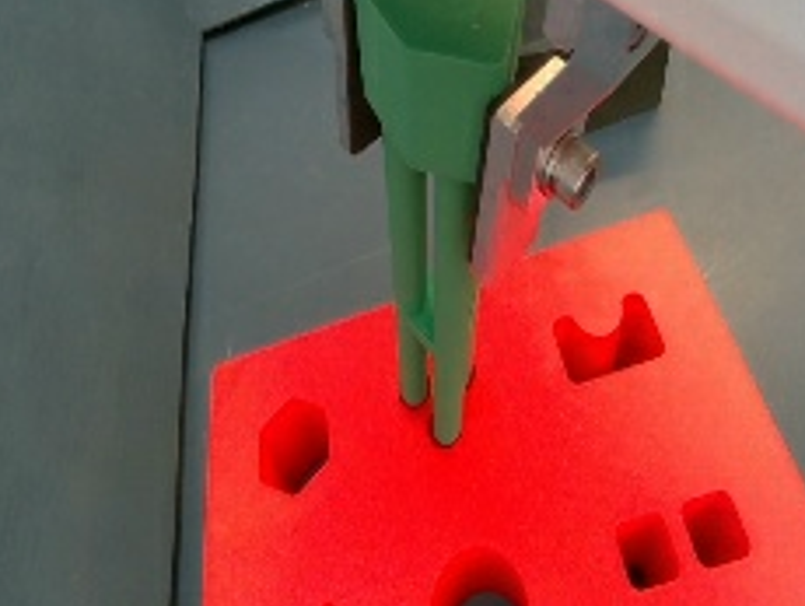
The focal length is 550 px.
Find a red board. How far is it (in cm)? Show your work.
Position in the image: (617, 471)
Endpoints: (211, 476), (796, 476)
Apparent size = 796 - 211 = 585 px
Physical size ≈ 23.3 cm
Distance from the camera = focal length · physical size / apparent size = 550 · 23.3 / 585 = 21.9 cm
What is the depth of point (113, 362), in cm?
30.5
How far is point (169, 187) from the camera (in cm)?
39.2
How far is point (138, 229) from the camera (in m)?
0.357
